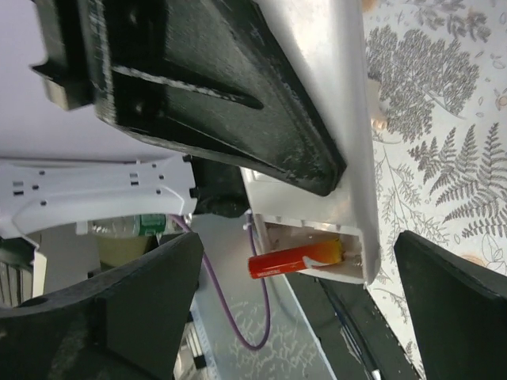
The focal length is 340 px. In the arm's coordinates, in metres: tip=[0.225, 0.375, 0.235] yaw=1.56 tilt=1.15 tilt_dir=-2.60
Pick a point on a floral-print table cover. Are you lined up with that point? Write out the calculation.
Floral-print table cover: pixel (493, 69)
Going straight down, the gripper lands at: (300, 235)
Offset right in the image ≈ -0.004 m
Offset up in the image ≈ 0.128 m
Image right, in the arm's axes = (cos(yaw), sin(yaw)) = (cos(1.56), sin(1.56)) = (0.011, 1.000)
Image up, in the arm's axes = (-sin(yaw), cos(yaw)) = (-1.000, 0.011)
Move = offset right * image right + offset up * image up = -0.004 * (0.011, 1.000) + 0.128 * (-1.000, 0.011) = (-0.128, -0.003) m
New position = tip + move = (0.225, 0.375) + (-0.128, -0.003) = (0.097, 0.372) m
Distance to move = sqrt((-0.128)^2 + (-0.003)^2) = 0.128 m
Lined up (within 0.02 m)? 0.128 >= 0.02, so no
